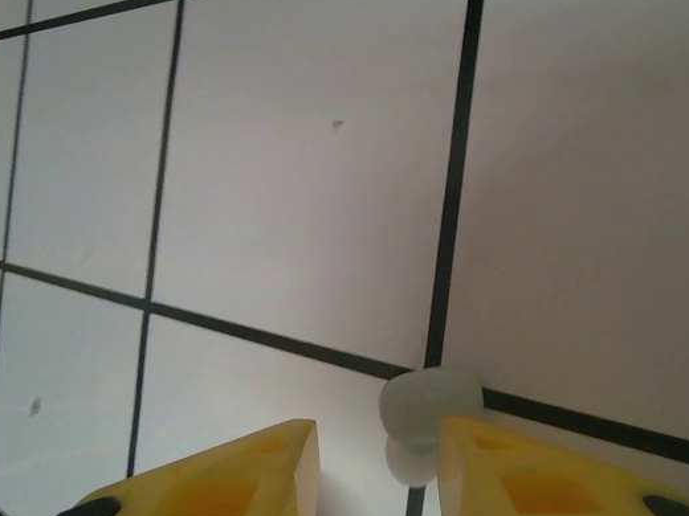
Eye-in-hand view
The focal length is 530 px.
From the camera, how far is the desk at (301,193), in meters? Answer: Roughly 0.135 meters.
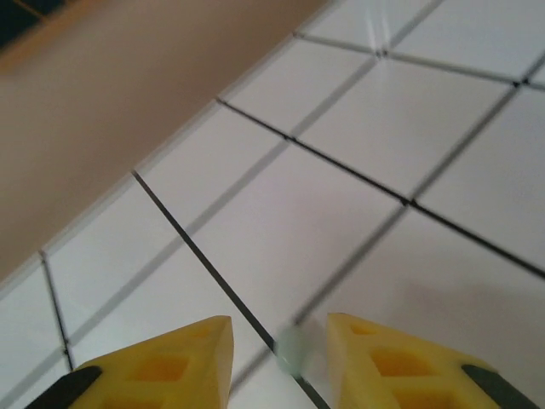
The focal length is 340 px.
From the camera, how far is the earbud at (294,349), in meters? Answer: Roughly 0.155 meters.
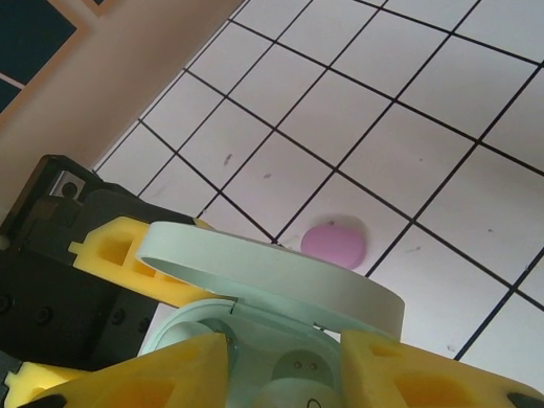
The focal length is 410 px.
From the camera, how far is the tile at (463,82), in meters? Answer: Roughly 0.423 meters.
